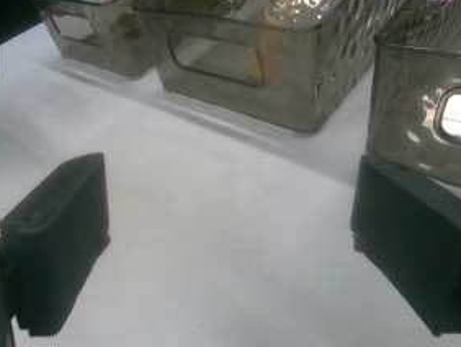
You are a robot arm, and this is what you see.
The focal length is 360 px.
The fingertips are 9 centimeters off the table.
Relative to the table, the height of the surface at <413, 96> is 5 centimeters.
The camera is 17 centimeters above the table.
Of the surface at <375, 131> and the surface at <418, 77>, the surface at <375, 131> is lower.
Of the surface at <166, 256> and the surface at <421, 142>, the surface at <421, 142> is higher.
